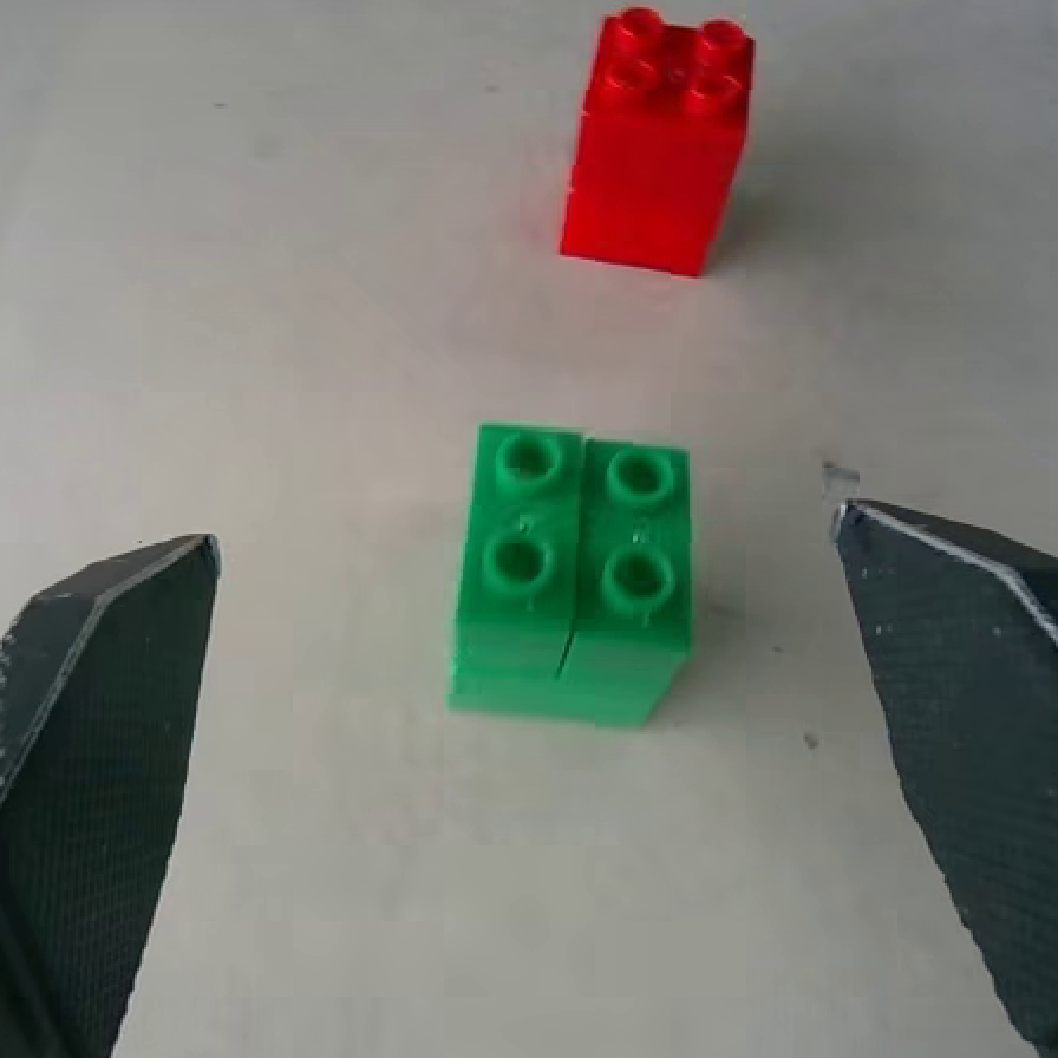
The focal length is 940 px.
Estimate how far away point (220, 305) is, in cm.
19.7
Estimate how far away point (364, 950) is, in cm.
13.7
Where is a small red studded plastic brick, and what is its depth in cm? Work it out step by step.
Pixel: (667, 93)
Endpoints: (639, 266), (680, 27)
Span in pixels = sqrt((680 - 639)^2 + (266 - 27)^2) = 242 px
Physical span: about 4.7 cm
Depth = focal length * physical span / span in pixels = 940 * 4.7 / 242 = 18.3 cm
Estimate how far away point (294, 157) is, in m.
0.22
